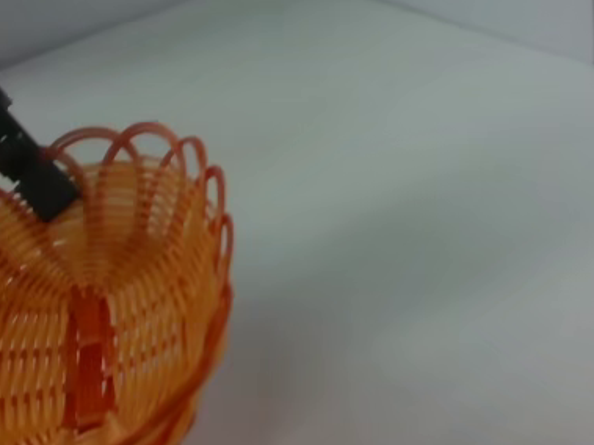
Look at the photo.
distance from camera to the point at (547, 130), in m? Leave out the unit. 0.519
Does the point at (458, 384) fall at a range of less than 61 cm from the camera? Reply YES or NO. YES
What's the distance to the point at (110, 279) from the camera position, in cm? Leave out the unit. 39.3
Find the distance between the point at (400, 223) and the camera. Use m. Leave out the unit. 0.473
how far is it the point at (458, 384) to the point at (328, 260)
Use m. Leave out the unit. 0.109
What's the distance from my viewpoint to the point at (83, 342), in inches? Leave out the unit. 15.1
